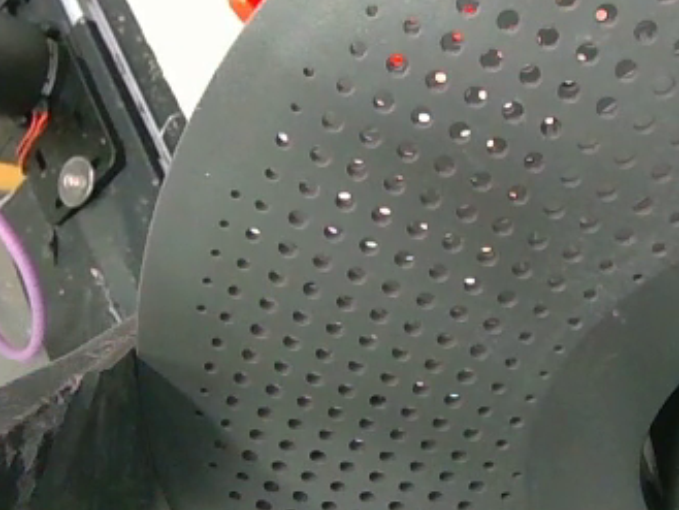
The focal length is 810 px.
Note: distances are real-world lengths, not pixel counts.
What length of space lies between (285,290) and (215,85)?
0.086ft

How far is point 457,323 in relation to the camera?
9.9cm

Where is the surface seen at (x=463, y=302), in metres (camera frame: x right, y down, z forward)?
(0.015, 0.006, 0.097)

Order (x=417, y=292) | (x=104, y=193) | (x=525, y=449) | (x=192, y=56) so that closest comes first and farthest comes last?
1. (x=525, y=449)
2. (x=417, y=292)
3. (x=192, y=56)
4. (x=104, y=193)

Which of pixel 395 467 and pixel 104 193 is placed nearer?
pixel 395 467

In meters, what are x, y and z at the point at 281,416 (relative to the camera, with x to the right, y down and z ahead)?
(-0.006, 0.017, 0.091)

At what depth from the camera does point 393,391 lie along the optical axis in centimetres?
10.5

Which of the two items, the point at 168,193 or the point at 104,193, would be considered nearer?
the point at 168,193

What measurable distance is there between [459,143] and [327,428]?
0.109 feet

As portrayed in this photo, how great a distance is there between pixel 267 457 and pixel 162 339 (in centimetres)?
3.7

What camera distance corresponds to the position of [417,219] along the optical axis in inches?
3.67

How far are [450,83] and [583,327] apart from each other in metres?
0.034

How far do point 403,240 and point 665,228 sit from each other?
30 mm

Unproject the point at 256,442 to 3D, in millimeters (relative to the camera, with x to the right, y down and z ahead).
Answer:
(-8, 18, 83)

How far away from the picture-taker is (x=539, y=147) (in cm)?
8.6

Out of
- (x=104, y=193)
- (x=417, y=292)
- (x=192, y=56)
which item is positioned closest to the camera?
(x=417, y=292)

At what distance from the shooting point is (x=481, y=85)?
0.275 ft

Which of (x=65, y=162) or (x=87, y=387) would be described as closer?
(x=87, y=387)

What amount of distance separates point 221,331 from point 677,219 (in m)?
0.058

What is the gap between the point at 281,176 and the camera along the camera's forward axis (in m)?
0.095

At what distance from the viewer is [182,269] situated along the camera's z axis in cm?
10.4

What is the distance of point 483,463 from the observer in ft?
0.237

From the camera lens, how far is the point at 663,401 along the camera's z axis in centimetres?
9.9
